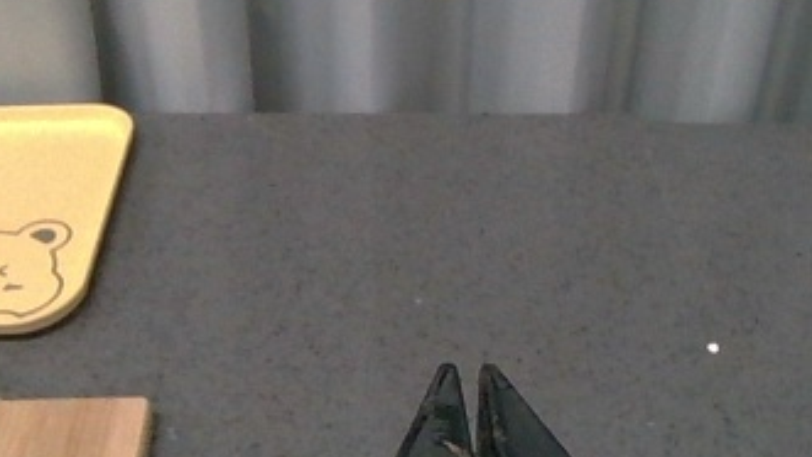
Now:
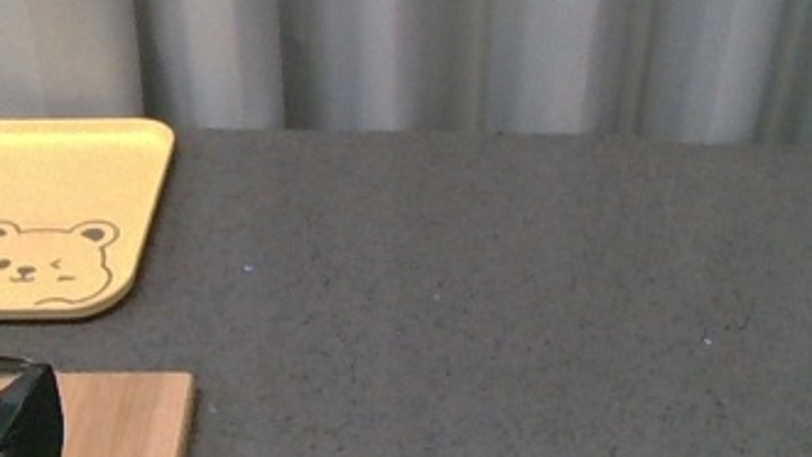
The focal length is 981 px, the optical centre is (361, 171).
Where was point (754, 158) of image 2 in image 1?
[755, 139]
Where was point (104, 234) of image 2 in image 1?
[55, 236]
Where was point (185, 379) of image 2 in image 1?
[140, 405]
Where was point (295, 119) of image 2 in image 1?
[265, 101]
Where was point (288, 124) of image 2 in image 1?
[257, 106]
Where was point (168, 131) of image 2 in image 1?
[126, 118]
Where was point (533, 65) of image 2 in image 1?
[519, 41]
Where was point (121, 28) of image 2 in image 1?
[73, 7]
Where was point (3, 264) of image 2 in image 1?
out of view
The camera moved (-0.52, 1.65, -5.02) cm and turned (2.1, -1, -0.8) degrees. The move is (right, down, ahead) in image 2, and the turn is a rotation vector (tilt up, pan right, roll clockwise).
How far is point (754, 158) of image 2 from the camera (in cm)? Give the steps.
Match in image 1: (755, 139)
Lens distortion: small
Corrected for the turn = (755, 139) rotated by (-2.1, 1, 0.8) degrees = (775, 181)
Shift in y = 181 - 158 = 23 px
Pixels from centre = 181 - 171 = 10 px
Depth = (focal length * move down - pixels from centre * move ahead) / shift = (981 * 1.65 - 10 * (-5.02)) / 23 = (1618.65 - (-50.2)) / 23 = 1668.85 / 23 = 72.6 cm
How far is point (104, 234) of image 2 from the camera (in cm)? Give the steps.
Match in image 1: (55, 236)
Lens distortion: small
Corrected for the turn = (55, 236) rotated by (-2.1, 1, 0.8) degrees = (72, 268)
Shift in y = 268 - 234 = 34 px
Pixels from centre = 268 - 171 = 97 px
Depth = (focal length * move down - pixels from centre * move ahead) / shift = (981 * 1.65 - 97 * (-5.02)) / 34 = (1618.65 - (-486.94)) / 34 = 2105.59 / 34 = 61.9 cm
